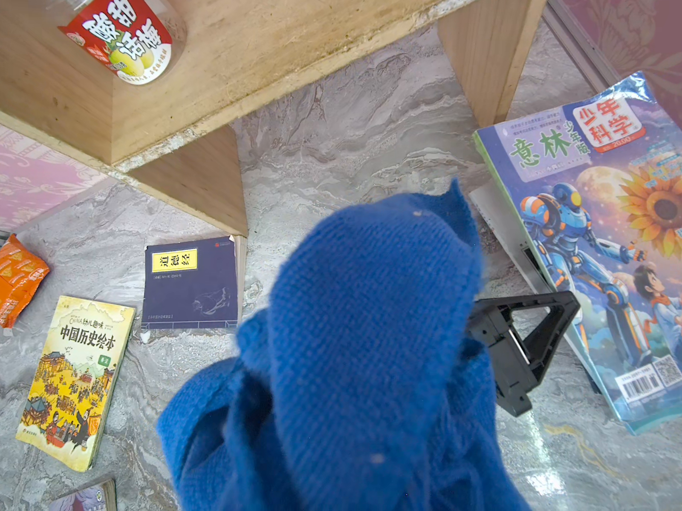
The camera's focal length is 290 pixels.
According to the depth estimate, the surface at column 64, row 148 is 9.3 inches from the camera.
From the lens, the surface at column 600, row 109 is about 12.2 inches away.
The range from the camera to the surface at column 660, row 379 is 10.1 inches.
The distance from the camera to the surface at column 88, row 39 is 9.3 inches.
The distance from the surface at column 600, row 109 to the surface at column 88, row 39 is 19.6 inches.
